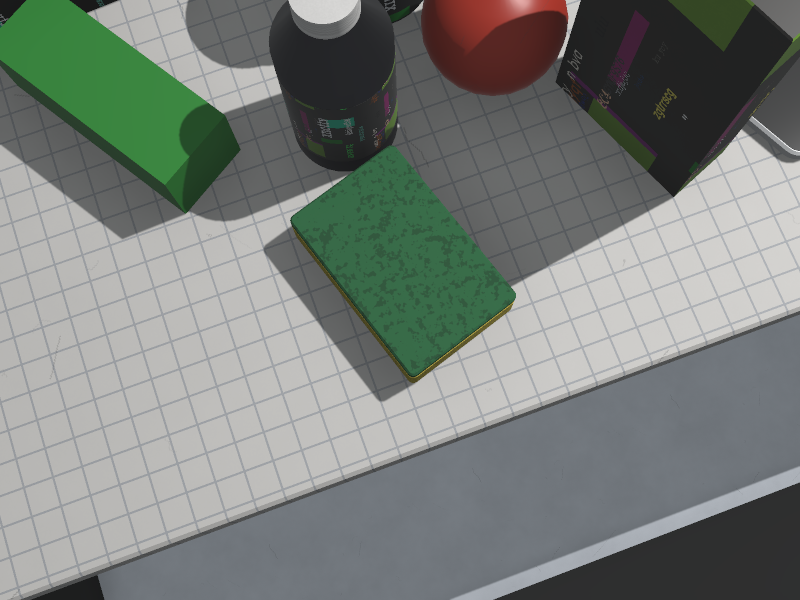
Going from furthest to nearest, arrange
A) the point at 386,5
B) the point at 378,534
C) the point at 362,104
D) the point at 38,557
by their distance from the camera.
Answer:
the point at 378,534 → the point at 386,5 → the point at 38,557 → the point at 362,104

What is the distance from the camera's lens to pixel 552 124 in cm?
54.1

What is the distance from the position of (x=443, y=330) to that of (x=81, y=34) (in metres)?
0.238

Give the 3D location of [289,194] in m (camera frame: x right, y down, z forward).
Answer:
(-0.059, -0.057, 0.534)

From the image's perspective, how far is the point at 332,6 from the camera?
1.346ft

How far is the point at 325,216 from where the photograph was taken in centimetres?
50.3

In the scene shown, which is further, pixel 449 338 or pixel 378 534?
pixel 378 534

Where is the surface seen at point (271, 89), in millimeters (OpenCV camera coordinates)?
(-71, -116, 548)

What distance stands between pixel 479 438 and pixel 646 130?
3.170ft

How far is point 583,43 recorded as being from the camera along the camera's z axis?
1.606ft

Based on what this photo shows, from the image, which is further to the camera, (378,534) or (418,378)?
(378,534)

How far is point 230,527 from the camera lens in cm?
140.1

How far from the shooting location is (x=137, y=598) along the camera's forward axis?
4.531 ft

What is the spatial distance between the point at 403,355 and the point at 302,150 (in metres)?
0.132

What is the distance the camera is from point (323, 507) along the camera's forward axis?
140.6cm

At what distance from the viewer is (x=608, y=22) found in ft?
1.497

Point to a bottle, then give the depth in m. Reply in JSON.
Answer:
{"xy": [337, 78], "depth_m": 0.439}

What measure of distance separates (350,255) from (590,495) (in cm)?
99.8

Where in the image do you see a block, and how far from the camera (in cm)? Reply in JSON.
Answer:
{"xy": [117, 99], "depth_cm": 49.9}
